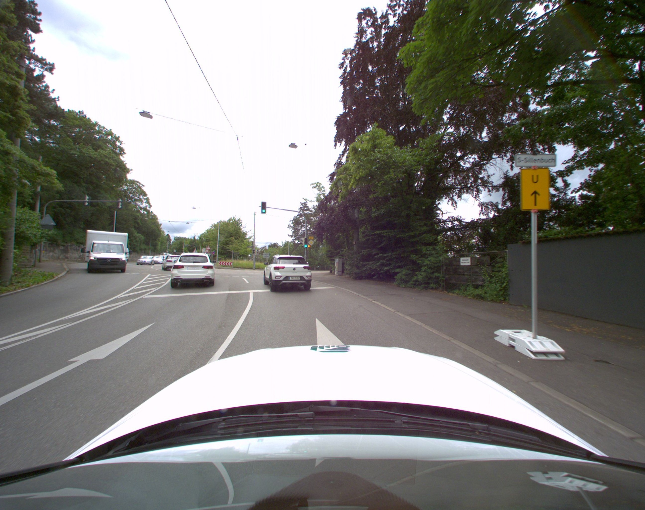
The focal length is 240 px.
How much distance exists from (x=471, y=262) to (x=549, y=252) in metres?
2.56

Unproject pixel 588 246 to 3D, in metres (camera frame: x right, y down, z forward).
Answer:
(6.03, -0.16, 5.57)

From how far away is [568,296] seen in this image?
233 inches

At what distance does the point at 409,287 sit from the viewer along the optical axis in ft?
37.1

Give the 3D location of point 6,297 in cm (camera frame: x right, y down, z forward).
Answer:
(-1195, 162, 900)

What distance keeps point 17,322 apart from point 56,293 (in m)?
5.10

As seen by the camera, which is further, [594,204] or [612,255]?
[594,204]

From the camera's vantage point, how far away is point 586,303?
18.3 feet

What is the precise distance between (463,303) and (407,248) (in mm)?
4996

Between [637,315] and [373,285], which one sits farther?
[373,285]

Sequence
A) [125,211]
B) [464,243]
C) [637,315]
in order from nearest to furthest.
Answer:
[637,315] → [464,243] → [125,211]

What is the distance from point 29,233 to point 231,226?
46.2m

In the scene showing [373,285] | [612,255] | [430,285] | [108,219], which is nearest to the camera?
[612,255]

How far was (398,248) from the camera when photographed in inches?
502

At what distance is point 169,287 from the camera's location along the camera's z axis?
11.5 meters

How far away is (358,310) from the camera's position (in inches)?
264

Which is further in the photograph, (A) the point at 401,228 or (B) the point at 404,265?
(A) the point at 401,228

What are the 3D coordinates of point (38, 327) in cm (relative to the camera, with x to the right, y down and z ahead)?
(-664, 168, 556)

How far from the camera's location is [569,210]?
10237 mm

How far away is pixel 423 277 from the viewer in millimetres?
10649

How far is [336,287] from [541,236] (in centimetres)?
770

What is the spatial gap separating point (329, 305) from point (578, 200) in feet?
37.2

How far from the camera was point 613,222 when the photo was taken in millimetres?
11048
